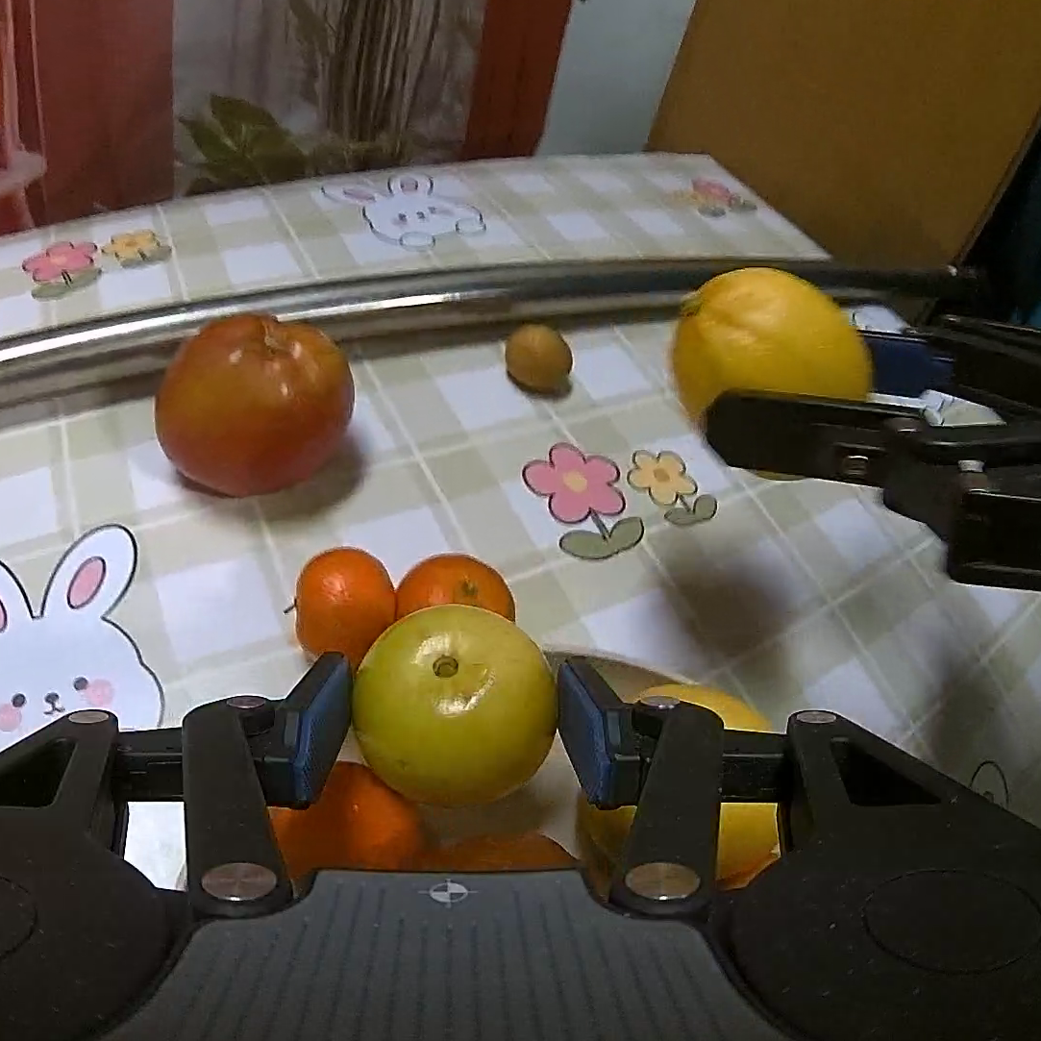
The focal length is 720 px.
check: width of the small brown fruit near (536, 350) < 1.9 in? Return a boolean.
True
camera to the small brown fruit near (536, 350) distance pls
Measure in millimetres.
295
